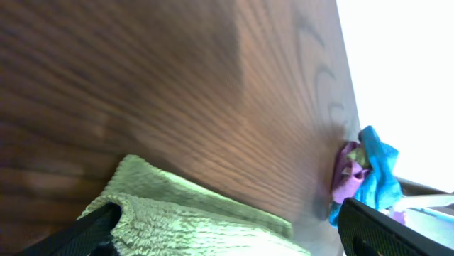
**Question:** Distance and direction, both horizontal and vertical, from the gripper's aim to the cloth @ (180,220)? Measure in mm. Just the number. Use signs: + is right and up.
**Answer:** [-25, -27]

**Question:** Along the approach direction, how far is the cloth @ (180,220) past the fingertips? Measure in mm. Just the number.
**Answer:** 18

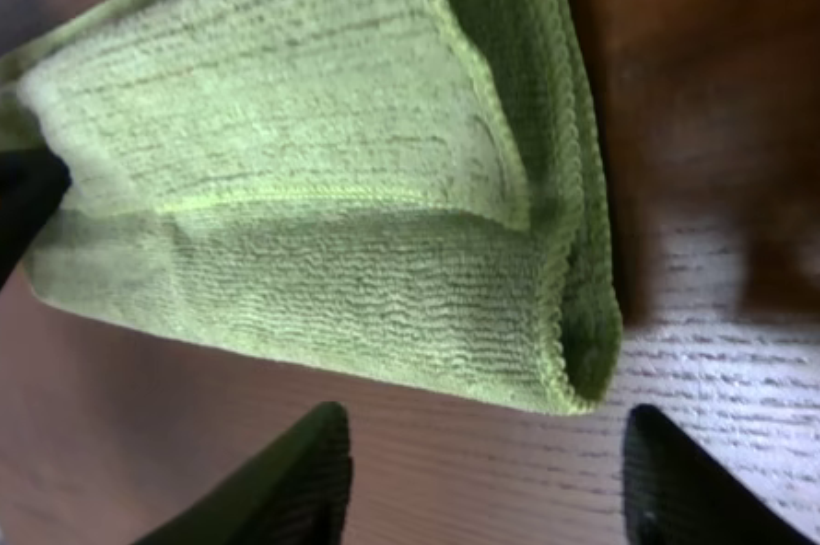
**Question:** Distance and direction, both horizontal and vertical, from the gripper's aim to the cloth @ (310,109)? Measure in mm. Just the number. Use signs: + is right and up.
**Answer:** [-39, +40]

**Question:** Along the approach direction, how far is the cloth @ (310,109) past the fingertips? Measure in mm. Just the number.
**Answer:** 61

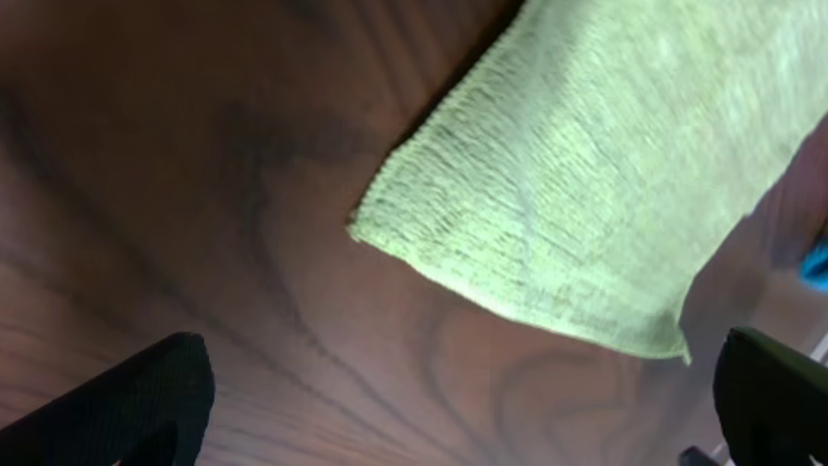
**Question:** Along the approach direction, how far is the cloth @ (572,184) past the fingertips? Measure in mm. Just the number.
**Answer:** 137

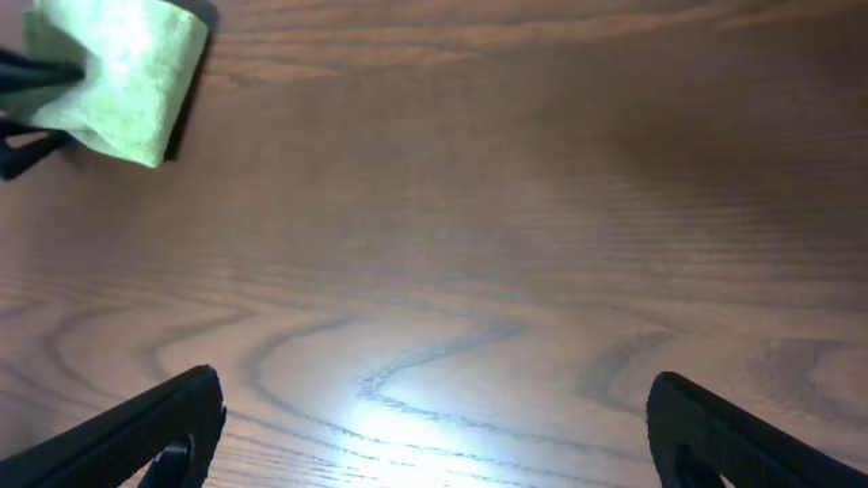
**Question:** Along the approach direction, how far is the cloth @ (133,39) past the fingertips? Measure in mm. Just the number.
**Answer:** 310

